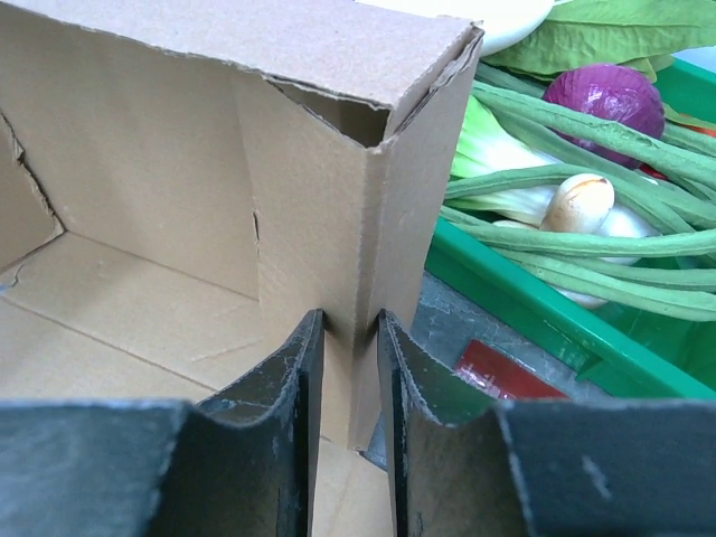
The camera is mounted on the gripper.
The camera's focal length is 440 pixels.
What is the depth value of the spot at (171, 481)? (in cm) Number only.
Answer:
3.4
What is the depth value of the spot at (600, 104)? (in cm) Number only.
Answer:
26.2
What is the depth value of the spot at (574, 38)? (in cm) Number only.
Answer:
28.5
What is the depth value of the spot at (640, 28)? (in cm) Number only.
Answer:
26.3
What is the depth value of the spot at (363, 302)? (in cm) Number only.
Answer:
13.4
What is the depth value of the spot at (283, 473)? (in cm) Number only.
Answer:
6.5
